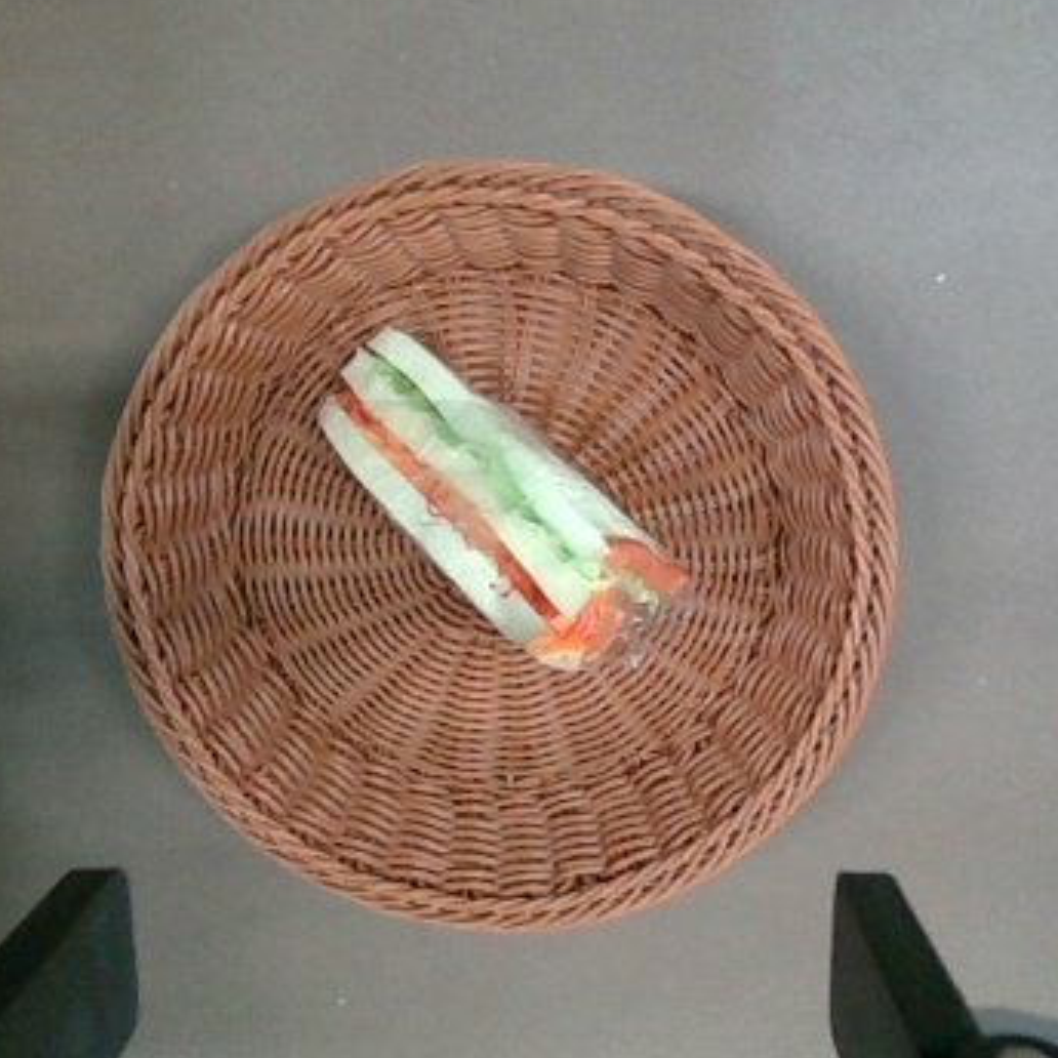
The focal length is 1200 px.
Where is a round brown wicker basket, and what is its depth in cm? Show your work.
Position in the image: (204, 647)
Edges: (103, 547), (896, 547)
Span in the image = 896 - 103 = 793 px
Actual span ~ 29.0 cm
Depth = focal length * actual span / span in the image = 1200 * 29.0 / 793 = 43.9 cm
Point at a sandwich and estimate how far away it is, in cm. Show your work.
Position in the image: (496, 502)
Edges: (430, 561), (543, 444)
Span in the image = sqrt((543 - 430)**2 + (561 - 444)**2) = 163 px
Actual span ~ 5.3 cm
Depth = focal length * actual span / span in the image = 1200 * 5.3 / 163 = 39.0 cm
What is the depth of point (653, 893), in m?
0.462
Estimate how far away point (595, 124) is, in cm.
45.3
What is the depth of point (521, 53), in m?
0.448
